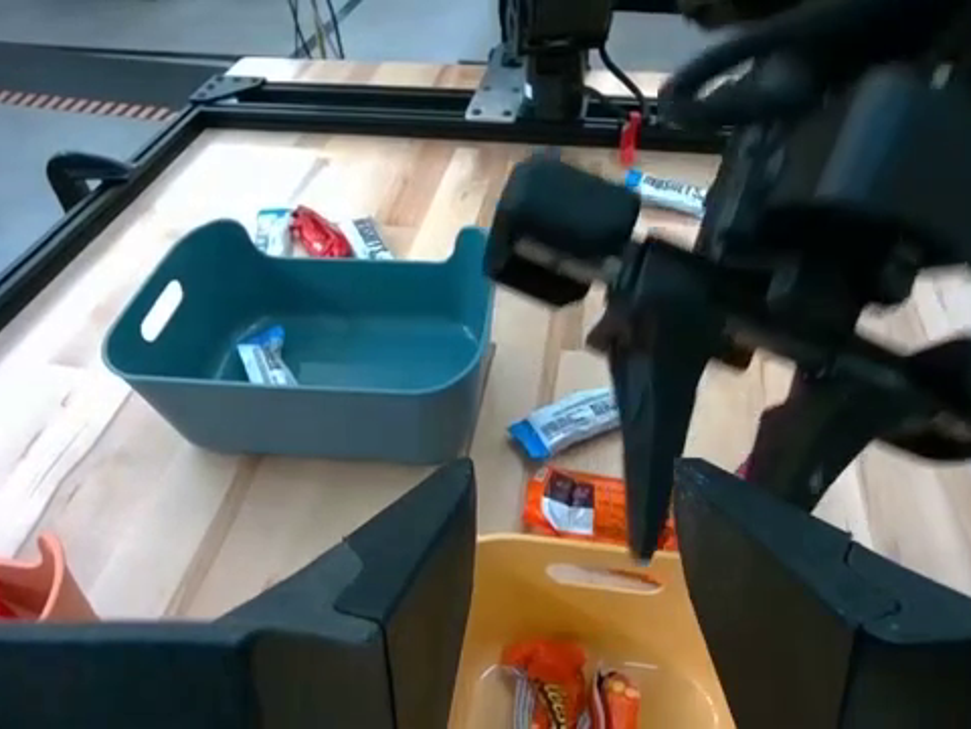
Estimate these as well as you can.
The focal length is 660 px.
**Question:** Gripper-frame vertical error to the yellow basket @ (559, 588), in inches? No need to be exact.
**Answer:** 5 inches down.

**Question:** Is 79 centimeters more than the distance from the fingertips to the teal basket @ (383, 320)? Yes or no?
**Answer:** Yes.

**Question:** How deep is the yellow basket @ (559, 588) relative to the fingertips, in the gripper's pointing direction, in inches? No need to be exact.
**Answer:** Around 5 inches.

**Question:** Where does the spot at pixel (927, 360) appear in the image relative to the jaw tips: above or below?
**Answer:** Above.

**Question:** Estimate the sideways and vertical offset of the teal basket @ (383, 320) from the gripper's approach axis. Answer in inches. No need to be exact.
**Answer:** 4 inches left / 3 inches down.

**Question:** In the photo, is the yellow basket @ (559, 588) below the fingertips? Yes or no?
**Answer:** Yes.

